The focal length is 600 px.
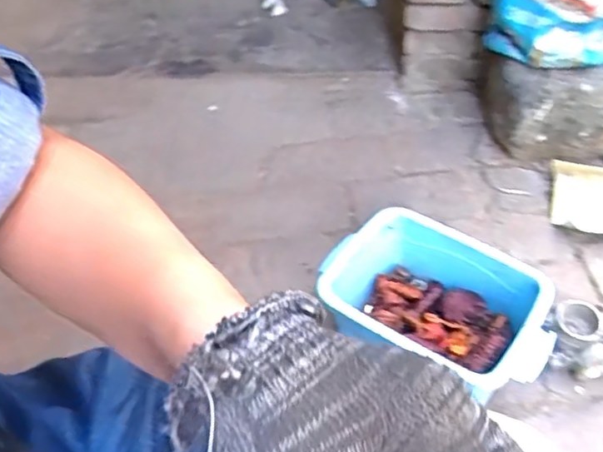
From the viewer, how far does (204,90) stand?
51.24 inches

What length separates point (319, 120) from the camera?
1227mm

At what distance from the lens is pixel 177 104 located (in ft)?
4.26

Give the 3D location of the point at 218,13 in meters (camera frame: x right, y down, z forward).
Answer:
(-0.176, -0.484, 1.465)

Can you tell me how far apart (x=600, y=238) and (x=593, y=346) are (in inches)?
10.10

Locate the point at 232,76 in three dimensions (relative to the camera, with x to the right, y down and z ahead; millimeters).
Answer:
(-132, -309, 1320)

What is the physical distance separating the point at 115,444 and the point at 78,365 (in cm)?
9.7

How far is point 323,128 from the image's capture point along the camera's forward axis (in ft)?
3.98

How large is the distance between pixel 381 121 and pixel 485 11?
0.29 metres

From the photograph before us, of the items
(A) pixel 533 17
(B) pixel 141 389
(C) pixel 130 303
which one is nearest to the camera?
(C) pixel 130 303

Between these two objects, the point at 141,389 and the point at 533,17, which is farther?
the point at 533,17

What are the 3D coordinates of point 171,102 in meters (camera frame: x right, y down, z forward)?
(-0.249, -0.247, 1.304)

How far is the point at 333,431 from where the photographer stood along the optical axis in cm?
17.9

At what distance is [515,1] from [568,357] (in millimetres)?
588

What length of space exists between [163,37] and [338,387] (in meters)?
1.31

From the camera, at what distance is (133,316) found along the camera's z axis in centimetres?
25.6

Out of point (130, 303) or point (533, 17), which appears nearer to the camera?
point (130, 303)

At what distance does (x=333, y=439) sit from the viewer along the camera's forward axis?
177 millimetres

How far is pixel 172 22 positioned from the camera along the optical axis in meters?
1.39

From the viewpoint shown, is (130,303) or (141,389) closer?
(130,303)

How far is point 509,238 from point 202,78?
715mm

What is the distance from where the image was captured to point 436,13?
1105mm

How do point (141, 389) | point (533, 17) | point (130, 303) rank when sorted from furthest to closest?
1. point (533, 17)
2. point (141, 389)
3. point (130, 303)
